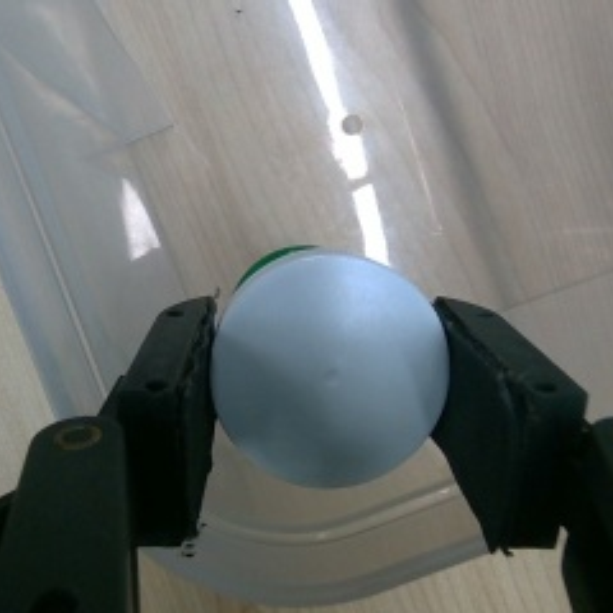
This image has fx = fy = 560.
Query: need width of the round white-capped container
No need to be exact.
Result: 0.04 metres
